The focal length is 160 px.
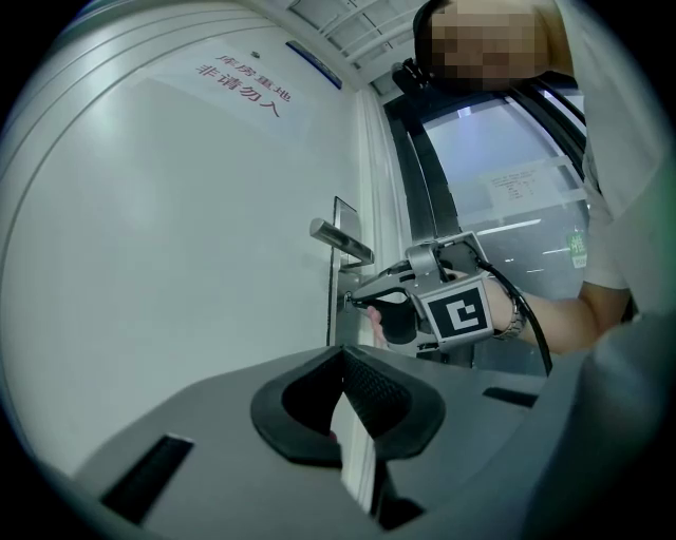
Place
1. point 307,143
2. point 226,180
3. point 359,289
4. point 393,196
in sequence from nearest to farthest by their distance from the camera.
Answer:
point 226,180
point 359,289
point 307,143
point 393,196

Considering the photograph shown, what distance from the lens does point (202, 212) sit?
0.435 feet

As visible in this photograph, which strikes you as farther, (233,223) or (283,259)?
(283,259)

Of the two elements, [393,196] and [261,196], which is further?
[393,196]

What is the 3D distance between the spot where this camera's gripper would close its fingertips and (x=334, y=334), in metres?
0.145

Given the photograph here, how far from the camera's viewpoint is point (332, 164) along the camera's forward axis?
1.028ft

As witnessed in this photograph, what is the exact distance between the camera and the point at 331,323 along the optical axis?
245 millimetres

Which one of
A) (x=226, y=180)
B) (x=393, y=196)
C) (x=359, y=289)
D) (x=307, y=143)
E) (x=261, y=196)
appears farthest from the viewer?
(x=393, y=196)

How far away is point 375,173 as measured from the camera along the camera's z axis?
0.402 meters

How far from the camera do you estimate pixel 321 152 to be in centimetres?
29.3

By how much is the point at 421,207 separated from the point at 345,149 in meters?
0.415

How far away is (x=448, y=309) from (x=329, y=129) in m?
0.458

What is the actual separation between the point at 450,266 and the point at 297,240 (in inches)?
8.65

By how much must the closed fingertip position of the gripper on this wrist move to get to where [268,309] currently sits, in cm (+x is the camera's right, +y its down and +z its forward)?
(-9.2, -0.5, 6.8)

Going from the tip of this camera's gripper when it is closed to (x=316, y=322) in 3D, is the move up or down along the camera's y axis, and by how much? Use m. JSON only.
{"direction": "down", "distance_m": 0.026}

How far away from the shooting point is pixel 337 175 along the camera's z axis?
0.321m

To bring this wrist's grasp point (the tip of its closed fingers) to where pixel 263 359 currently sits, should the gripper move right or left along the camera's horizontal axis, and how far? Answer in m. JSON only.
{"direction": "left", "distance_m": 0.096}

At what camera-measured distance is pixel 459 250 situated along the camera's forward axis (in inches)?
7.24

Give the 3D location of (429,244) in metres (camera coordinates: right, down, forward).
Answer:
(0.108, -0.030, 0.176)

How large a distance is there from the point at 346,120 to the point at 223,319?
619 mm

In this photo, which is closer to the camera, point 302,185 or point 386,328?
point 386,328

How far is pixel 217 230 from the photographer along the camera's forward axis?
0.144 metres

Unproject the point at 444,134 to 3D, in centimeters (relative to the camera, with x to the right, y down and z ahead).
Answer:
(61.6, -79.5, 67.2)

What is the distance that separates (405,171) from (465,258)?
0.697 metres

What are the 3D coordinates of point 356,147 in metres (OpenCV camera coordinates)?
(0.052, -0.373, 0.417)

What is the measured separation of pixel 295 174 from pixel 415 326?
0.281m

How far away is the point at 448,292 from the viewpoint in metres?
0.114
